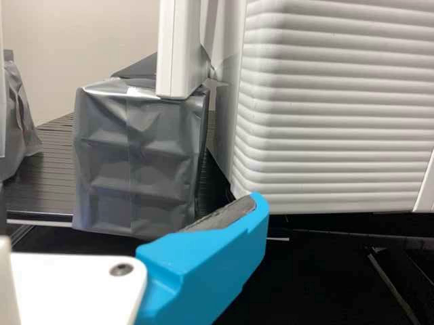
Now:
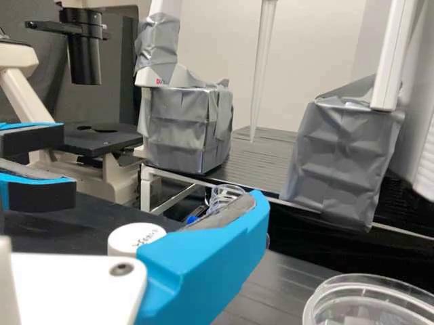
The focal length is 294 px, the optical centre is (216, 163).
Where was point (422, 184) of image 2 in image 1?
[236, 188]
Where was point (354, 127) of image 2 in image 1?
[145, 123]
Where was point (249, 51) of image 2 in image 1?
[77, 9]
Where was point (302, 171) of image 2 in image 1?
[93, 189]
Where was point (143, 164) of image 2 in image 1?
out of view
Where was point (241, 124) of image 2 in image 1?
hidden
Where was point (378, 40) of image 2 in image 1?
out of view
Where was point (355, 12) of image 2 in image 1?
out of view
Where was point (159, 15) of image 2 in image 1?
out of view
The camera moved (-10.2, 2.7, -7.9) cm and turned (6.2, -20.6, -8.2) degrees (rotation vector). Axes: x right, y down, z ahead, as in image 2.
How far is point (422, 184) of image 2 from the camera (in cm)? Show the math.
In image 1: (236, 188)
Lens distortion: too large to triangulate
Estimated depth ≈ 26.9 cm
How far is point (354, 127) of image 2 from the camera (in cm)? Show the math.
In image 1: (145, 123)
Lens distortion: small
Without the rotation = (145, 123) rotated by (-6.2, 20.6, 8.2) degrees = (256, 154)
Shift in x = 256 − 354 = -98 px
Pixels from centre = 256 − 216 = 40 px
Depth = (focal length × move right − pixels from centre × move ahead) ÷ shift = (294 × (-10.2) − 40 × (-7.9)) ÷ (-98) = (-2998.8 − (-316)) ÷ (-98) = -2682.8 ÷ (-98) = 27.4 cm
